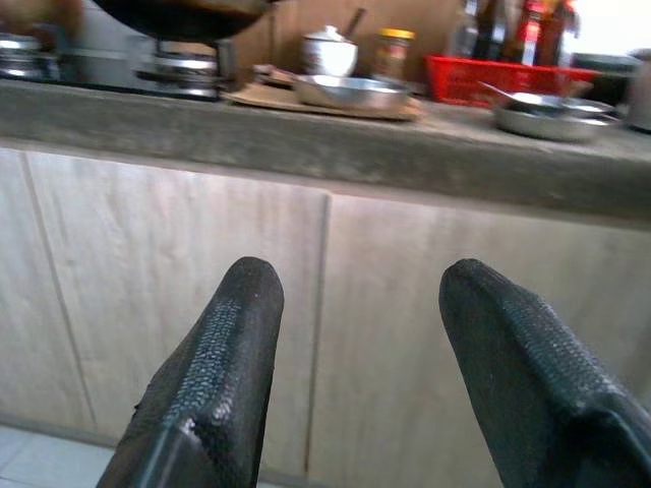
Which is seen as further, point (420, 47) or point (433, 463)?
point (420, 47)

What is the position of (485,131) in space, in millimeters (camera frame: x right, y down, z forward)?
(221, -147, 566)

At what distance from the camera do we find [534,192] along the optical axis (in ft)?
1.72

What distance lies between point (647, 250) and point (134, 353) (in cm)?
85.3

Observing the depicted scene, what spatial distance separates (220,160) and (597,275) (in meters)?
0.54

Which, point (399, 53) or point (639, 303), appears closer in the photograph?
point (639, 303)

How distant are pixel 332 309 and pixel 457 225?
23.3 cm

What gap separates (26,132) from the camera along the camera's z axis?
608 millimetres

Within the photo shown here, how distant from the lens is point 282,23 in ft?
3.22

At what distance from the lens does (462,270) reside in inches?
3.74

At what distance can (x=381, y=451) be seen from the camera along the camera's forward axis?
0.79 meters

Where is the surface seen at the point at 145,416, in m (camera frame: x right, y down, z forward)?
(-0.025, 0.025, 0.057)

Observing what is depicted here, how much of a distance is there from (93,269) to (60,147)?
8.42 inches

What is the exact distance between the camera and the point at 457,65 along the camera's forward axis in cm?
78.1

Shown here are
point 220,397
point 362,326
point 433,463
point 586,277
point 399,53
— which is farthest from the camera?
point 399,53

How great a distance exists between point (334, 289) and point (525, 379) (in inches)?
22.58

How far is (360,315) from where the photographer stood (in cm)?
65.0

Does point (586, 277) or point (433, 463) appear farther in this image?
point (433, 463)

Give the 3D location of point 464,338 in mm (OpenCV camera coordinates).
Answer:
(31, 22, 91)

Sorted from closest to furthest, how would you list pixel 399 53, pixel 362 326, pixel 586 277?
pixel 586 277 < pixel 362 326 < pixel 399 53

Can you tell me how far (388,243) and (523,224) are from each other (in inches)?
7.09

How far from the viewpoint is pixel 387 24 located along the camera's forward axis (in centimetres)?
95.1

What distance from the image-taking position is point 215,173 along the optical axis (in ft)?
1.92
